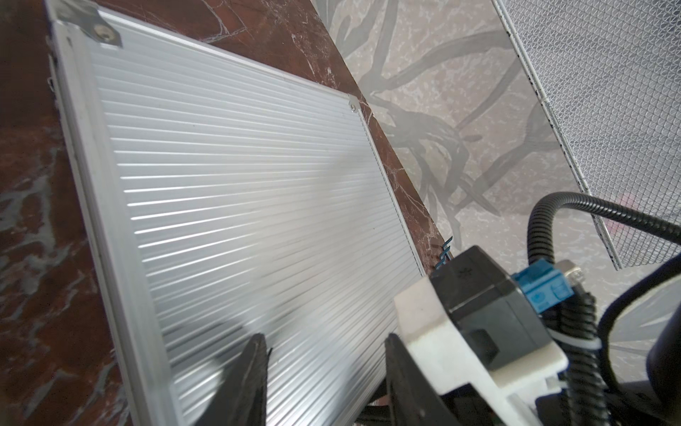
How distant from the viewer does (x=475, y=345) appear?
8.4 centimetres

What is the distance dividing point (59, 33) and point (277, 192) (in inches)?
4.23

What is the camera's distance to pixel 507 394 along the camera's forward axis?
0.280 ft

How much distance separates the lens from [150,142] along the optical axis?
108 millimetres

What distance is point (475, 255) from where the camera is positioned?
99 millimetres

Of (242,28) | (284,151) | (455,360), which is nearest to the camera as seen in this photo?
(455,360)

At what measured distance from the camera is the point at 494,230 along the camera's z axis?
45.6 cm

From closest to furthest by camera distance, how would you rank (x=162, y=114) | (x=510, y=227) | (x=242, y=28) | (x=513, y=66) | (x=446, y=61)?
(x=162, y=114) → (x=242, y=28) → (x=513, y=66) → (x=446, y=61) → (x=510, y=227)

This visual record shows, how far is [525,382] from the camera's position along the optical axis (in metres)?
0.083

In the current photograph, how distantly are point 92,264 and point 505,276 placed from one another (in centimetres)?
18.2

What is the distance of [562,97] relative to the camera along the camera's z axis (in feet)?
1.107

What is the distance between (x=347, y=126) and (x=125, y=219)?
199mm

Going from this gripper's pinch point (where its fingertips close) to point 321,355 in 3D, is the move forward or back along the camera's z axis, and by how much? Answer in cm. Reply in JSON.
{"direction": "forward", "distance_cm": 4.3}

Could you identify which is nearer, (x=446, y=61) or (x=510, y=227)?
(x=446, y=61)

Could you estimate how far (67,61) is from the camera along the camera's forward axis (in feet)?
0.314

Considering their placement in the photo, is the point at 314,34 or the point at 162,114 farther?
the point at 314,34

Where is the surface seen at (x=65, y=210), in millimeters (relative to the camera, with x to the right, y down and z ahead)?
(-134, -1, 116)

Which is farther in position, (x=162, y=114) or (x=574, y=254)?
(x=574, y=254)

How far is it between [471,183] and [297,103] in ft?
1.235

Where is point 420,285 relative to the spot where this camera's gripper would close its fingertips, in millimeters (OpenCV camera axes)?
(36, -20, 10)

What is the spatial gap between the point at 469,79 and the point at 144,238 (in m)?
0.457

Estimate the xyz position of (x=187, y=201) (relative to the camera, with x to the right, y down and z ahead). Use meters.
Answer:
(-0.072, -0.005, 0.112)

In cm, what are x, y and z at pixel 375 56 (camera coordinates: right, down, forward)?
(6.7, -26.4, 43.5)

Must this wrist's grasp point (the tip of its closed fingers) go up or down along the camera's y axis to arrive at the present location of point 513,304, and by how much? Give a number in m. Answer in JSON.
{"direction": "up", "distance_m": 0.022}

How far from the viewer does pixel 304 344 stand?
0.437ft

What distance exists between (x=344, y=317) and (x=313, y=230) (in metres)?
0.056

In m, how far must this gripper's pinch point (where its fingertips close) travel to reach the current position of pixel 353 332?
0.067
